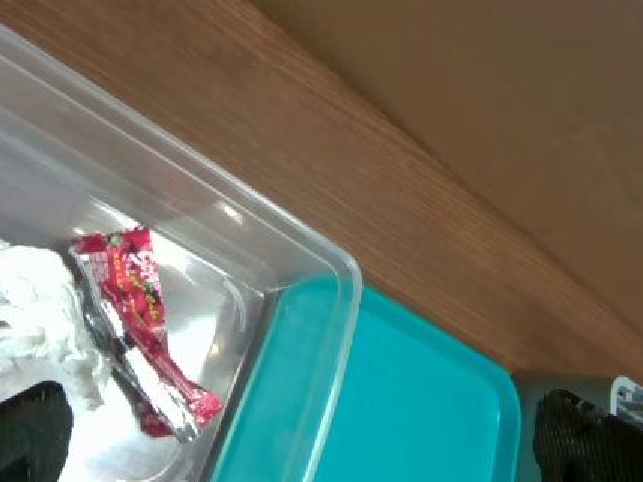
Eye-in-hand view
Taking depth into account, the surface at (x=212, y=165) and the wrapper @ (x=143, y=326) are 10.4 cm apart.
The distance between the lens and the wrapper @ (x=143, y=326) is 28.3 cm.
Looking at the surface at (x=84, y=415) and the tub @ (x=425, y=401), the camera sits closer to the surface at (x=84, y=415).
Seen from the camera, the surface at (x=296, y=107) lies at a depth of 43.9 cm.
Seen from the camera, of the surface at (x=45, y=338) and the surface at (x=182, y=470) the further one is the surface at (x=182, y=470).
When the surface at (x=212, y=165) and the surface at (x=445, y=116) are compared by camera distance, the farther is the surface at (x=445, y=116).
